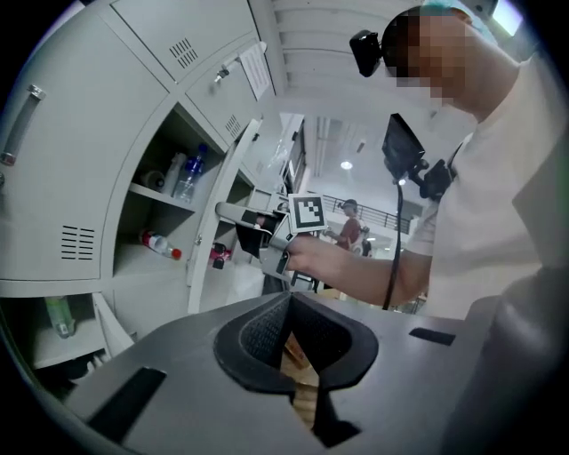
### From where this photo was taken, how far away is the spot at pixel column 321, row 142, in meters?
4.686

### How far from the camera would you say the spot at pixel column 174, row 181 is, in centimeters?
41.4

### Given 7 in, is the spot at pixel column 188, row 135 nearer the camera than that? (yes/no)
no

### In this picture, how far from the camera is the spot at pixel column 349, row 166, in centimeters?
537.6

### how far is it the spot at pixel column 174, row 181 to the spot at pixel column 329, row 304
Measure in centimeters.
61.5

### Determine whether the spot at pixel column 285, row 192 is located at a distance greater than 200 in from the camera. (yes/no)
no

